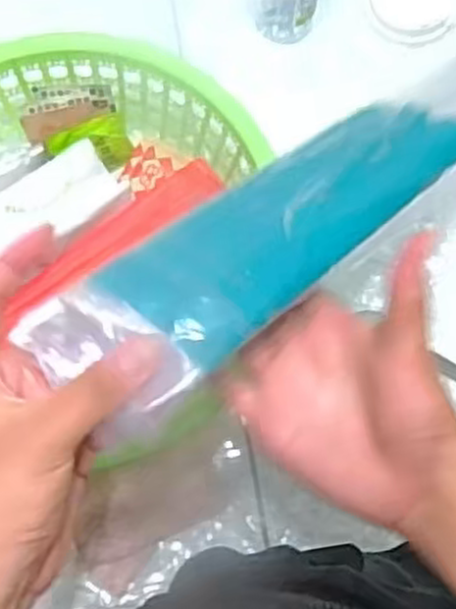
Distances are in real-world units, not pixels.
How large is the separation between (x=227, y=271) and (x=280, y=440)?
0.320ft

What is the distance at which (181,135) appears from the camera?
640mm

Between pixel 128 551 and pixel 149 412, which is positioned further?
pixel 128 551

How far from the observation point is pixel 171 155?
0.642 meters

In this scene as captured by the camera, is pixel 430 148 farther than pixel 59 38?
No

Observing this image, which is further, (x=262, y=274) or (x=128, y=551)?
(x=128, y=551)

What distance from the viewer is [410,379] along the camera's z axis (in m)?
0.356

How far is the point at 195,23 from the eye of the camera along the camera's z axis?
714 millimetres

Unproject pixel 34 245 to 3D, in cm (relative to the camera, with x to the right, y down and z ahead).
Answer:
(-9.2, -2.8, 36.8)

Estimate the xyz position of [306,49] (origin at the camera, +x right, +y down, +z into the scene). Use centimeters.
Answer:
(7.3, -23.6, 70.5)

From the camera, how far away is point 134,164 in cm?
64.6

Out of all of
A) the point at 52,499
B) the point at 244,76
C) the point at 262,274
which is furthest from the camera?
the point at 244,76

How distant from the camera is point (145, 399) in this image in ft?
1.103

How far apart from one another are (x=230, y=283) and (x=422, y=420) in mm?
108

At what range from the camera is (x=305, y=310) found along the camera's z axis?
0.411 m

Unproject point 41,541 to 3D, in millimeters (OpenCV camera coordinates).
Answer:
(-76, 97, 323)

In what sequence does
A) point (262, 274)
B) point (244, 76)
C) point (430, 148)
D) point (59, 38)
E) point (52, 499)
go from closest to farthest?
point (52, 499) → point (262, 274) → point (430, 148) → point (59, 38) → point (244, 76)

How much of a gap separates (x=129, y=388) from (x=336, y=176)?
15.5 centimetres

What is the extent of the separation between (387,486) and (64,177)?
1.176ft

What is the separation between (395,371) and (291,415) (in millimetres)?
65

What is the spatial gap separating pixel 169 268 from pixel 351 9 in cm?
46.1

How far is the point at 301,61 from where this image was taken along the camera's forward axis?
70.4 centimetres

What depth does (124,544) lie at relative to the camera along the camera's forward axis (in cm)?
60.3
